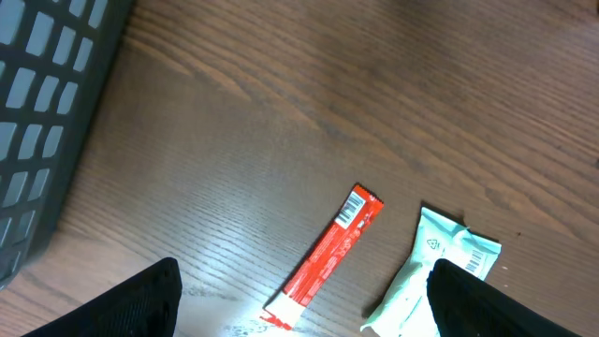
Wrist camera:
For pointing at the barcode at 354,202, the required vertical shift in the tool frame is down.
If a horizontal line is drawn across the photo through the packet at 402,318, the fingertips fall above it.
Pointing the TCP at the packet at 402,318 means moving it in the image down.
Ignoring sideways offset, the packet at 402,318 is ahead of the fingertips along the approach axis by 114 mm.
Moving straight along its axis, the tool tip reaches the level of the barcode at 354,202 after 170 mm.
